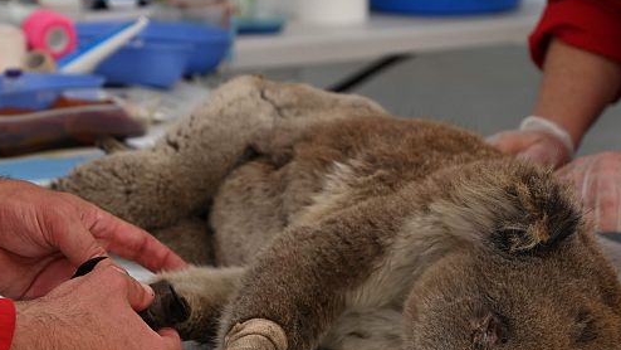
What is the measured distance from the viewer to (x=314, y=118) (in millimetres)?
2112

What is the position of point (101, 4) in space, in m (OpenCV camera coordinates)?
(-0.61, -0.50, 3.38)

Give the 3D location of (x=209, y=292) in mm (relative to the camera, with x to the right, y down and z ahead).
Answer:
(-152, 177, 1741)

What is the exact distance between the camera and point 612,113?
559cm

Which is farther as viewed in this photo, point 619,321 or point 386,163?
point 386,163

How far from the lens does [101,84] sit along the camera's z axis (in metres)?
2.69

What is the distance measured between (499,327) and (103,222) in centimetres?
62

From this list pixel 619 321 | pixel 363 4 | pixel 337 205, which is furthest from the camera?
pixel 363 4

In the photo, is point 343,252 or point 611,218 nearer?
point 343,252

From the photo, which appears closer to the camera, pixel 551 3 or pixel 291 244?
pixel 291 244

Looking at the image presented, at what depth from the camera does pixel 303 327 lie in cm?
158

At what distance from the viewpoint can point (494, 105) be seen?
5.48m

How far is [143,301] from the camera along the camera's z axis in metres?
1.48

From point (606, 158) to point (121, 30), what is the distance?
1278mm

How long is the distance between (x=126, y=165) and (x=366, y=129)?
0.44m

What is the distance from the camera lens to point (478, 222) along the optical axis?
5.09 feet

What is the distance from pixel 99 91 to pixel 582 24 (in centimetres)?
106

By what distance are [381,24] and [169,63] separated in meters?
1.23

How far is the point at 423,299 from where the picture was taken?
1548mm

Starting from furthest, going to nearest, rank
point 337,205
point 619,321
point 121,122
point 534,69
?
point 534,69 → point 121,122 → point 337,205 → point 619,321

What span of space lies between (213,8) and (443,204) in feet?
5.79

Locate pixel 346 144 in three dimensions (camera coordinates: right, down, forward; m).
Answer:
(0.06, -0.05, 1.96)

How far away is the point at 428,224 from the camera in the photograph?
5.35 ft
